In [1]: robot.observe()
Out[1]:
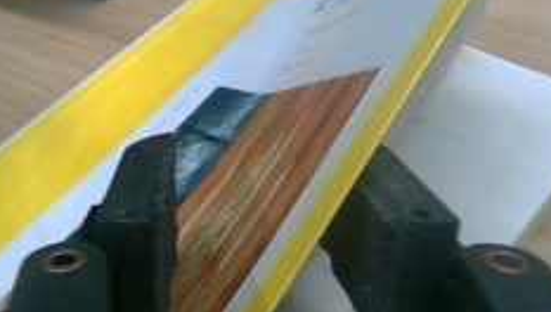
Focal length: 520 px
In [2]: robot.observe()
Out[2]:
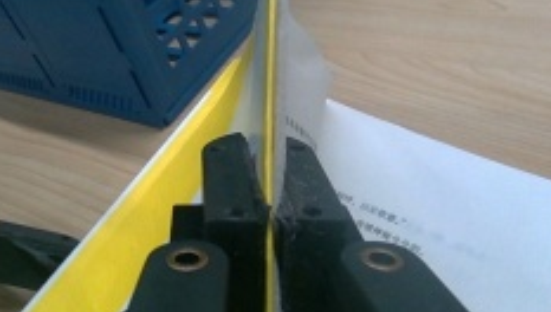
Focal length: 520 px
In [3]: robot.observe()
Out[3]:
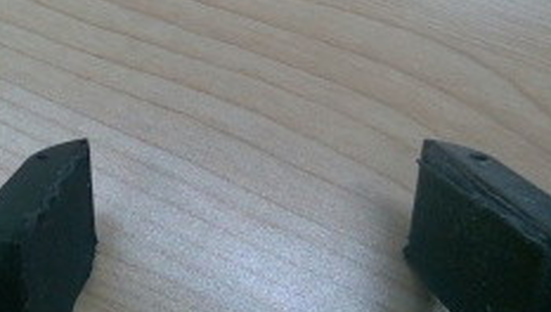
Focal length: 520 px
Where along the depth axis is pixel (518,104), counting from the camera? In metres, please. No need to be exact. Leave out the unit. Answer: 0.13
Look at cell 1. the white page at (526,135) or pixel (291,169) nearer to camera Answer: pixel (291,169)
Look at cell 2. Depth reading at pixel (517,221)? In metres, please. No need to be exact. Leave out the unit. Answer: 0.18
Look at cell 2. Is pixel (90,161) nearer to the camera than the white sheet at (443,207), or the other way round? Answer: white sheet at (443,207)
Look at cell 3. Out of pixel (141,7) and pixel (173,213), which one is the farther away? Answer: pixel (141,7)
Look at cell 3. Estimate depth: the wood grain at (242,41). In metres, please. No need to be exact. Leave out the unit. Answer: 0.14
